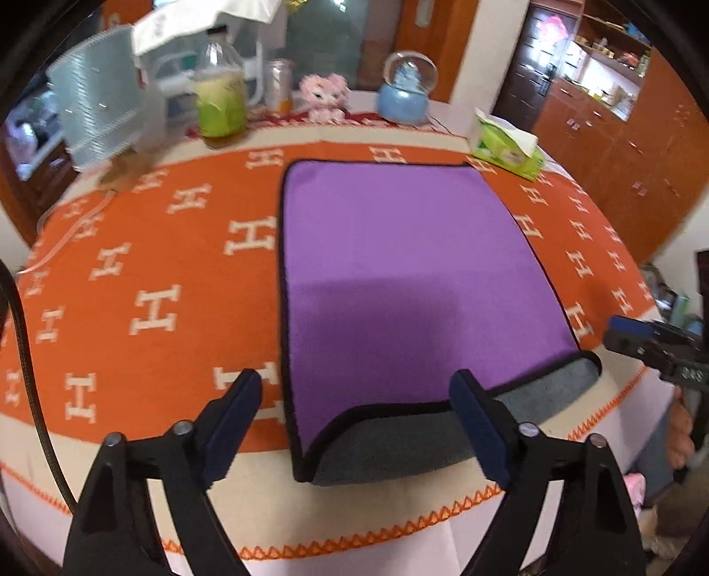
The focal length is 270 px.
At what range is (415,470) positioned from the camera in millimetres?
145

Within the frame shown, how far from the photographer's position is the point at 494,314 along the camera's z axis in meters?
0.228

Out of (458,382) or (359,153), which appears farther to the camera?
(359,153)

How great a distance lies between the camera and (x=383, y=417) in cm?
15.6

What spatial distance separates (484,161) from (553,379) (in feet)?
1.297

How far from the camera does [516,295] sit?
24.3 cm

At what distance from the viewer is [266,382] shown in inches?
7.04

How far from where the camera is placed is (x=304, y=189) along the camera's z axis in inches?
10.98

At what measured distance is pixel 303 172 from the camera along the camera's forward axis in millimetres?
289

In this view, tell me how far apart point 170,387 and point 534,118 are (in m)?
3.278

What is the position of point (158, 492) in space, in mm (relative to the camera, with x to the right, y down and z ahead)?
(-139, 137, 120)

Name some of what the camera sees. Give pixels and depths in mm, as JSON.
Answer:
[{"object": "green tissue pack", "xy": [510, 146], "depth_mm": 353}, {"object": "pink plush toy", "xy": [324, 95], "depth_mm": 369}, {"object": "orange H-patterned tablecloth", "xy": [146, 275], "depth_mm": 208}, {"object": "blue snow globe", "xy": [406, 95], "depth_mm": 384}, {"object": "jar", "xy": [222, 89], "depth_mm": 249}, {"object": "purple towel", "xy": [399, 275], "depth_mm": 235}]

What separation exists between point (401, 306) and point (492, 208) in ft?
0.694

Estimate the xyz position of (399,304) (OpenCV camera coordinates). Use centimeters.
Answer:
(3.7, 0.3, 22.0)

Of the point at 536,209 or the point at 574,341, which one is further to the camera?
the point at 536,209

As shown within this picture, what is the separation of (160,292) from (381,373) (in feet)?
0.665

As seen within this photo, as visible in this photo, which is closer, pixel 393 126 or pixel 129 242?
pixel 129 242

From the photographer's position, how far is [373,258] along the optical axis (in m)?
0.240
